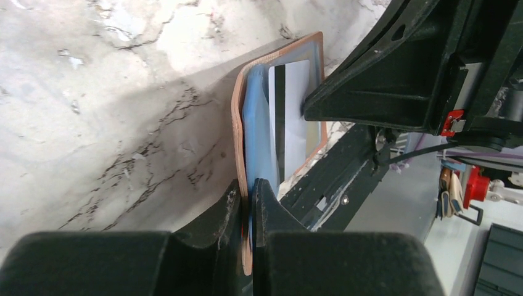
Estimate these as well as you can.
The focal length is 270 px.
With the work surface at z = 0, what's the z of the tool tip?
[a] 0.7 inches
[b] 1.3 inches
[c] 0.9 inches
b
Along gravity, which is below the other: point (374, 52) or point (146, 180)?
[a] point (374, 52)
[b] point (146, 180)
b
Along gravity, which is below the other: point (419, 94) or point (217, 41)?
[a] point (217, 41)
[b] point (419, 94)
a
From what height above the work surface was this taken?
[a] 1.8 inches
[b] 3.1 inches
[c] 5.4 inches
c
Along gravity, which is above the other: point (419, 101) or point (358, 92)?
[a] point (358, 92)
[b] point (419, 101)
b
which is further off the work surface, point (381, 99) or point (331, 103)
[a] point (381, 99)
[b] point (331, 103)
a
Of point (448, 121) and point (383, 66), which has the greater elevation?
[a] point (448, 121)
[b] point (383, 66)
a
